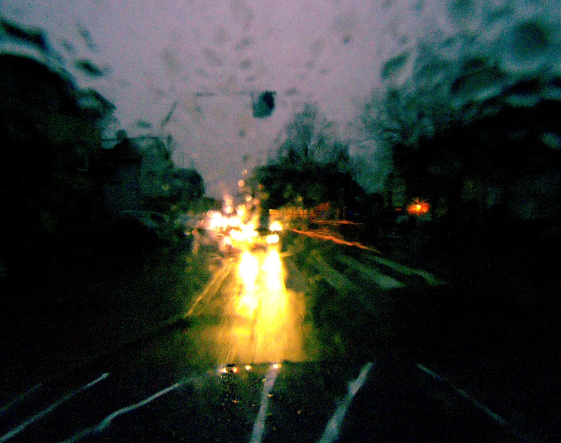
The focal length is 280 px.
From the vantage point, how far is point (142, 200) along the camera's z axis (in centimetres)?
2357

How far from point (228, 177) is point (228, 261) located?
3.17 m

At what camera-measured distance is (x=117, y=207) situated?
77.8 feet

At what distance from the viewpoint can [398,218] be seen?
90.0ft

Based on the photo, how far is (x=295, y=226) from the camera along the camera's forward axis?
28302mm

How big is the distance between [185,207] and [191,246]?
81.5 ft

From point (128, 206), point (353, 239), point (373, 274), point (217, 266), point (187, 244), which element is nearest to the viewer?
point (373, 274)

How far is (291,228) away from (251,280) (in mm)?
22389

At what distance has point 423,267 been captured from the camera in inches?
318

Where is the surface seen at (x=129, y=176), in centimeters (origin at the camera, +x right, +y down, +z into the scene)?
(-1271, -376, 2356)

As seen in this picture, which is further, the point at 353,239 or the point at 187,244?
the point at 187,244

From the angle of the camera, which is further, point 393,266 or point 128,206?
point 128,206

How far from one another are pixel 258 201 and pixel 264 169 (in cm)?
801

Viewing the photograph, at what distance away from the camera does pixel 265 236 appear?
15497 millimetres

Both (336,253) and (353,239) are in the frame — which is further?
(353,239)

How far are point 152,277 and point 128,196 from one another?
61.5 feet

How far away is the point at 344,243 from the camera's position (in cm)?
1487

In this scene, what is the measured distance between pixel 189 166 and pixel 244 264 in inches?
1812

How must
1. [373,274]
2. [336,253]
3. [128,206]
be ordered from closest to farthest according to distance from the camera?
[373,274] → [336,253] → [128,206]

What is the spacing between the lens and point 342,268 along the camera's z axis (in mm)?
8392

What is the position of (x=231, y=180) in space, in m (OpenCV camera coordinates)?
(-1.88, -1.55, 10.76)

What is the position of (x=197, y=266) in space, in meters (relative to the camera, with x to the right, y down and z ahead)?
(-2.78, 1.53, 9.42)

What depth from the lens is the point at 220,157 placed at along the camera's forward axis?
1066cm
